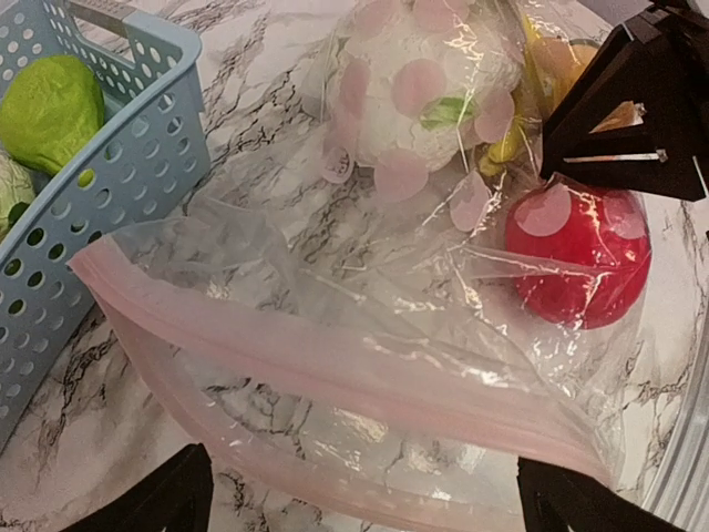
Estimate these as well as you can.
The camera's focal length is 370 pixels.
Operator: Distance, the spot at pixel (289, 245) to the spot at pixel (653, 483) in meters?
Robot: 0.271 meters.
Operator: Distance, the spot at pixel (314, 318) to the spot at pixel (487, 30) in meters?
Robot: 0.160 meters.
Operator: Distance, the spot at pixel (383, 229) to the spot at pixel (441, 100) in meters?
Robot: 0.073 meters.
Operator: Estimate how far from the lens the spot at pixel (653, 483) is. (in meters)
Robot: 0.164 meters.
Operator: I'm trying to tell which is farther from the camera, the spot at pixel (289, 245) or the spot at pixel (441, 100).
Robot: The spot at pixel (289, 245).
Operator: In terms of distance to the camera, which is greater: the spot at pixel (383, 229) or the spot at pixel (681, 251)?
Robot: The spot at pixel (681, 251).
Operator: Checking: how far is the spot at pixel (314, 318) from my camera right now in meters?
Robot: 0.175 meters.
